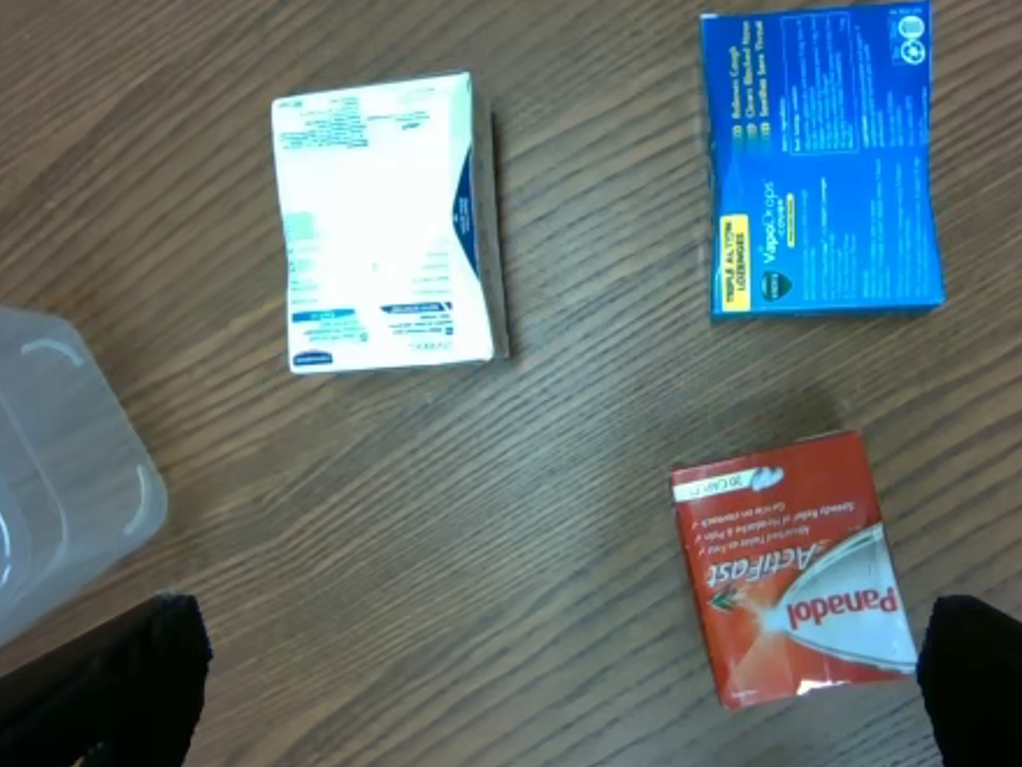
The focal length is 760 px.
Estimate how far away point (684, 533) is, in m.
0.276
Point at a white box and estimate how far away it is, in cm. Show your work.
Position in the image: (382, 145)
Edge pixels: (378, 85), (399, 366)
Size in pixels = sqrt((399 - 378)^2 + (366 - 85)^2) = 282 px
Physical size: about 10.7 cm
Distance from the camera = focal length * physical size / size in pixels = 760 * 10.7 / 282 = 28.8 cm
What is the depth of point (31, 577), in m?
0.243
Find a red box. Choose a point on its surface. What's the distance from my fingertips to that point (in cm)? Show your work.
Where the fingertips would meet: at (551, 638), depth: about 9.5 cm
Red box: at (804, 624), depth: about 26.7 cm
Forward = object depth - fingertip depth = 26.7 - 9.5 = 17.2 cm
Right of the fingertips: about 9.0 cm
Down from the fingertips: about 5.9 cm
Total distance = sqrt(forward^2 + right^2 + down^2) = sqrt(17.2^2 + 9.0^2 + 5.9^2) = 20.3 cm
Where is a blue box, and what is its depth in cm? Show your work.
Position in the image: (816, 73)
Edge pixels: (815, 10), (828, 311)
Size in pixels = sqrt((828 - 815)^2 + (311 - 10)^2) = 301 px
Physical size: about 11.2 cm
Distance from the camera = focal length * physical size / size in pixels = 760 * 11.2 / 301 = 28.3 cm
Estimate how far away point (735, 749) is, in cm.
29.9
